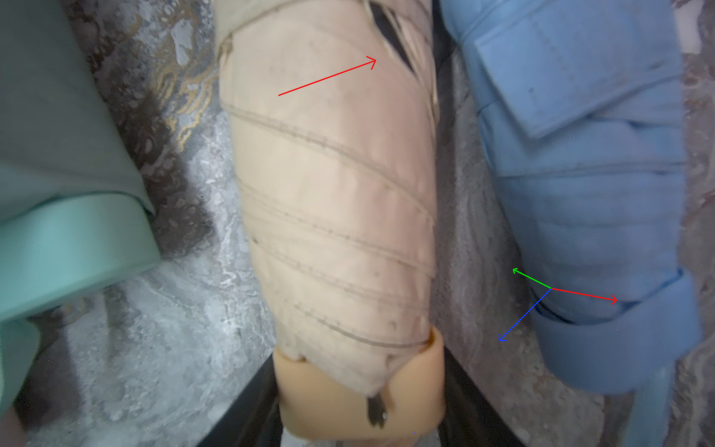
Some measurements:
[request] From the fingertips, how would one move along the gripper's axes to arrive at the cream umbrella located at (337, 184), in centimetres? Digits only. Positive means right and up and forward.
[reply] [-0.5, 6.9, -0.9]
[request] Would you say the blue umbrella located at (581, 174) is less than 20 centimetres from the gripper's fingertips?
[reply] Yes
